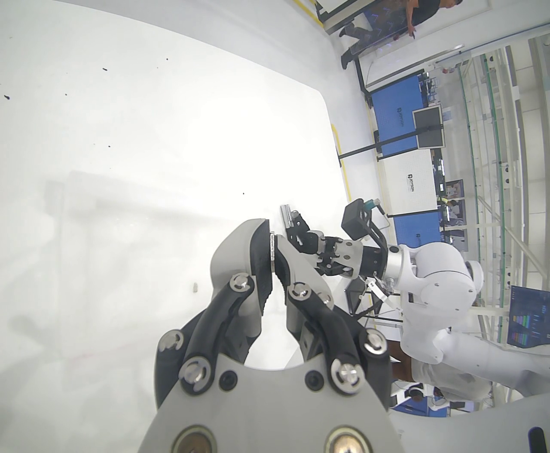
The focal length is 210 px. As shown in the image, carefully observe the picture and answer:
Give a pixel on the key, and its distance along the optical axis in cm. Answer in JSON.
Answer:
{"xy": [271, 255], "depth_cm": 12.3}

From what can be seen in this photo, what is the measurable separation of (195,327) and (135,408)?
0.23 m

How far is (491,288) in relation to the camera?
337.6 centimetres

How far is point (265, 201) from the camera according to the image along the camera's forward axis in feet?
1.32

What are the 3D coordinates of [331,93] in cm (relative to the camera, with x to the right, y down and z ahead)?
(80.9, -186.9, 265.4)

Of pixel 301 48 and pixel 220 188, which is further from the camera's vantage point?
pixel 301 48

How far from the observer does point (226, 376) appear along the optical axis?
0.06 m

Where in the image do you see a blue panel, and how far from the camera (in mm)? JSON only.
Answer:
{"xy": [396, 116], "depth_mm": 3504}

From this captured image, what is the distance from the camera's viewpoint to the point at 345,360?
0.06m

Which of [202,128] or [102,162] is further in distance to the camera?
[202,128]

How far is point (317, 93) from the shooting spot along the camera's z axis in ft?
2.10

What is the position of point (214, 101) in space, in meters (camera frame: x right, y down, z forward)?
(-0.091, -0.214, 0.325)

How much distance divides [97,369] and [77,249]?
115 mm

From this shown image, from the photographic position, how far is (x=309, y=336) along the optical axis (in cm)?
8.0

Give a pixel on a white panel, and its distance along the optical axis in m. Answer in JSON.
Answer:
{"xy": [407, 184], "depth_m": 3.695}

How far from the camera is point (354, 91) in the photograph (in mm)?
3417

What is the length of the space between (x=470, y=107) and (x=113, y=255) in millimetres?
5026

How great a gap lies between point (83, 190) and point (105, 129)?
0.236 feet

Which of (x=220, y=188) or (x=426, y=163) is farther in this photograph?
(x=426, y=163)

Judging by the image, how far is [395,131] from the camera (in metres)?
3.56
